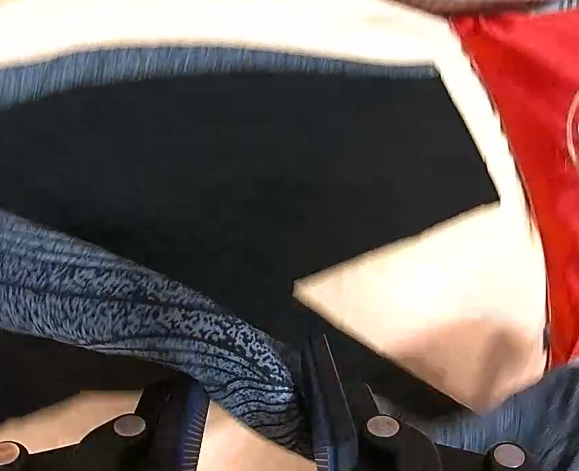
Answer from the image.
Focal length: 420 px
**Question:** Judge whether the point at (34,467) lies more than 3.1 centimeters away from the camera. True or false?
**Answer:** true

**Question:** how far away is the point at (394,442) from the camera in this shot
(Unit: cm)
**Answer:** 7.1

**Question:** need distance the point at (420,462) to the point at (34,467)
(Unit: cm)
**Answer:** 7.4

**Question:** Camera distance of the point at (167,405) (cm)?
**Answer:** 8.3

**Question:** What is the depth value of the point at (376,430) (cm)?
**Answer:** 7.5

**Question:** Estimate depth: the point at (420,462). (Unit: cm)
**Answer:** 6.4

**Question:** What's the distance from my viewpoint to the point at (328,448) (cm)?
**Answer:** 7.4

